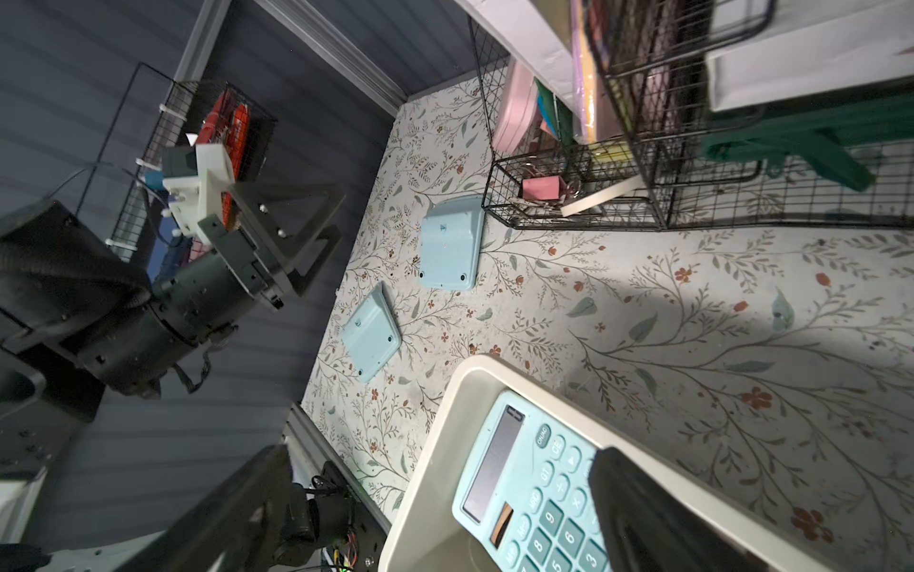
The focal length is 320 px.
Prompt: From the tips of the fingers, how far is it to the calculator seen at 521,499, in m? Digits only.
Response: 0.195

